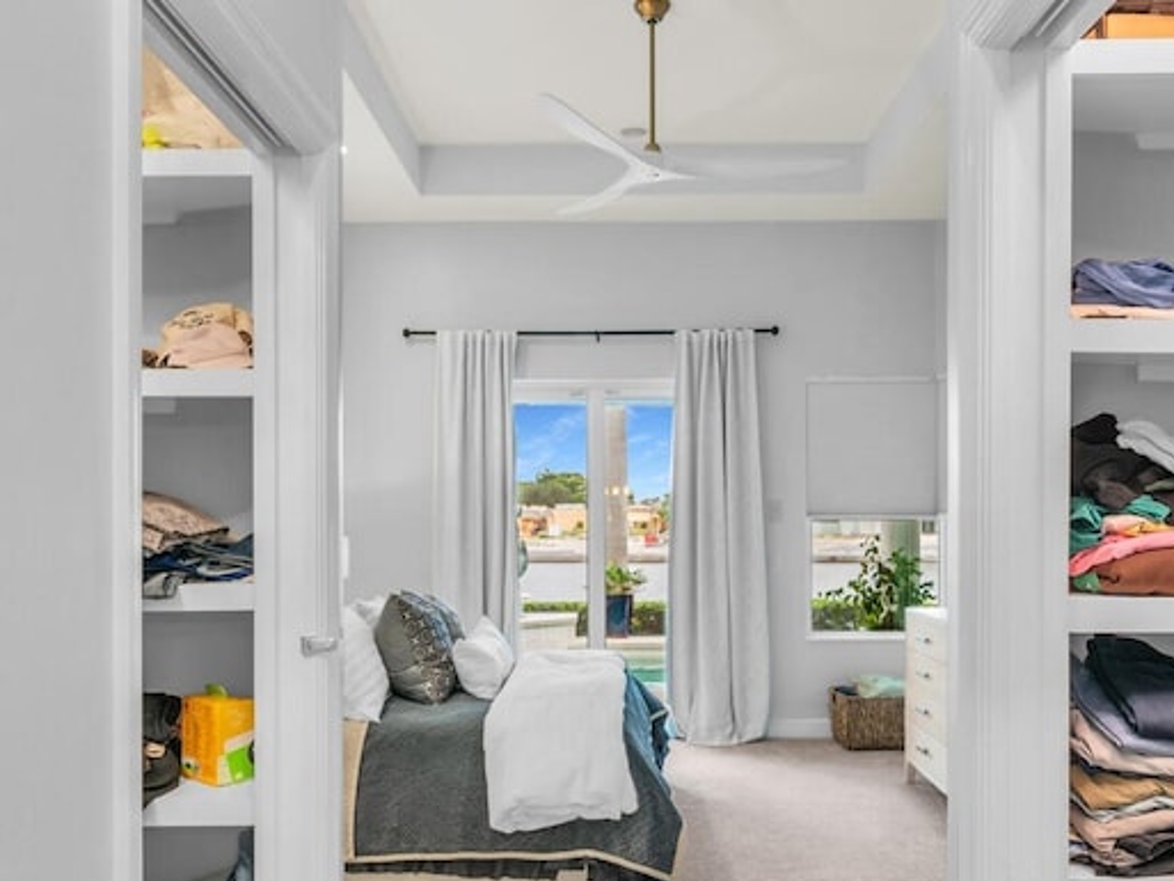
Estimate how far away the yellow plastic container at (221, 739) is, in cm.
193.2
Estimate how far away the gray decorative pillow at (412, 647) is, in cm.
364.8
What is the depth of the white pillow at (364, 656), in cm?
350.2
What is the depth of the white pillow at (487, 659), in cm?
369.3
